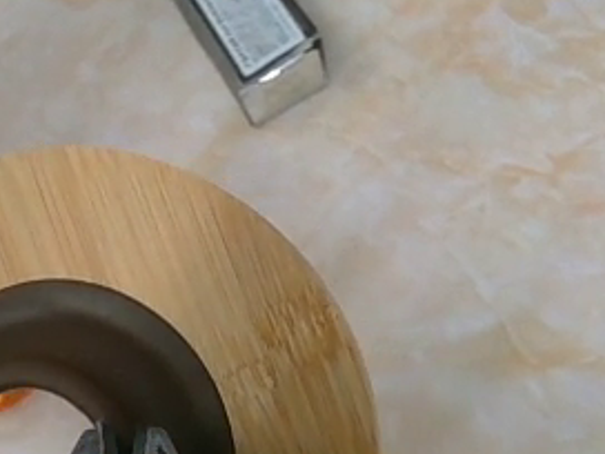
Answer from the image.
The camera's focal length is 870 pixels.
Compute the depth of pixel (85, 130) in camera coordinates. It's 531 mm away.
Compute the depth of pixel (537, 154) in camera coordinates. It's 464 mm away.
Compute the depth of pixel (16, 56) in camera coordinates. It's 570 mm away.
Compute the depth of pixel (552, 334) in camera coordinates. It's 424 mm away.
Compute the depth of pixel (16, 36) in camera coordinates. It's 577 mm away.
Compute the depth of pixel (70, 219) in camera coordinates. It's 156 mm away.
